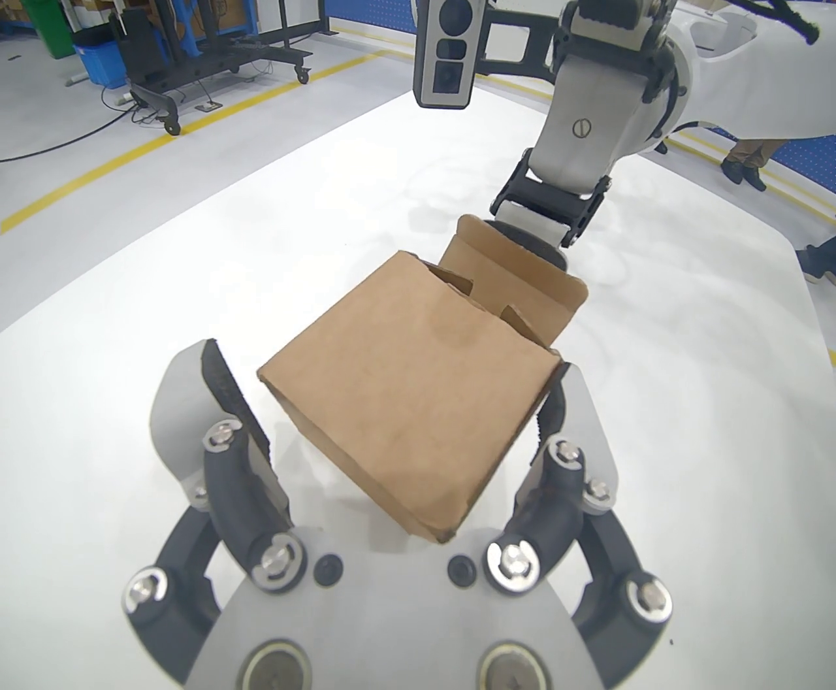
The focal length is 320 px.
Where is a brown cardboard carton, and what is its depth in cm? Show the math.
Location: (416, 381)
Opposite edges: (335, 304), (523, 425)
Size in the image = √((523 - 335)² + (425 - 304)²) = 224 px
Actual size ≈ 8.0 cm
Distance from the camera = focal length · actual size / size in the image = 320 · 8.0 / 224 = 11.4 cm
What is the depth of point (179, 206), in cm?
121.0
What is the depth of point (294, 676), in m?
0.046
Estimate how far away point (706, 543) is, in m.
0.169
